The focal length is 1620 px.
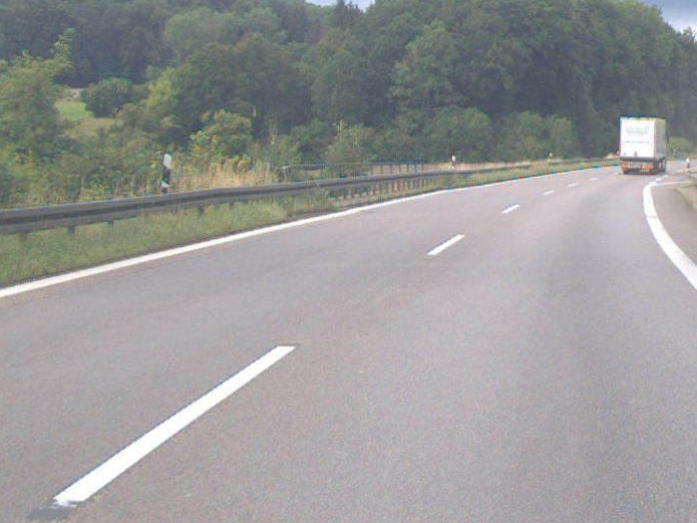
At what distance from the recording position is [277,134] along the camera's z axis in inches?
2634

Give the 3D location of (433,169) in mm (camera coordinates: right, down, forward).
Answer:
(3795, -3921, 72553)

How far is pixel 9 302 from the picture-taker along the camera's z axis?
1698cm

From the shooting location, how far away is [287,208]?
128 ft

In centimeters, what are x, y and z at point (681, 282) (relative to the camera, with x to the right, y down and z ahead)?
(408, 26, 1966)

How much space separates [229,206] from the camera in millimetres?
35829

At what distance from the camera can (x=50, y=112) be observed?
45536 millimetres

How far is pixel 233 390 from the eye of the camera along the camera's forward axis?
1060 cm

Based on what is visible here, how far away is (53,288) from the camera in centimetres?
1861

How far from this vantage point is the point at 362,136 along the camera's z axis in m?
68.3

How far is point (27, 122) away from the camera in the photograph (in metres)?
44.1
